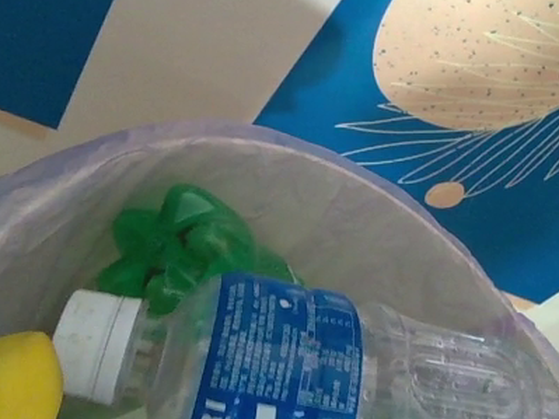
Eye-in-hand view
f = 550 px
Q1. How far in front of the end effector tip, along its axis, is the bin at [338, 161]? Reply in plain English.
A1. Only counting the approach direction, the bin at [338, 161] is forward of the fingertip plane by 17.6 centimeters.

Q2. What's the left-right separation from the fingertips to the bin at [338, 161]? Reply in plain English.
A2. Measured left/right from the fingertips, the bin at [338, 161] sits 0.4 centimeters to the right.

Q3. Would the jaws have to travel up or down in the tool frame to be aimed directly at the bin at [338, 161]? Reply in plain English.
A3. For pointing at the bin at [338, 161], the required vertical shift in the end effector's frame is down.

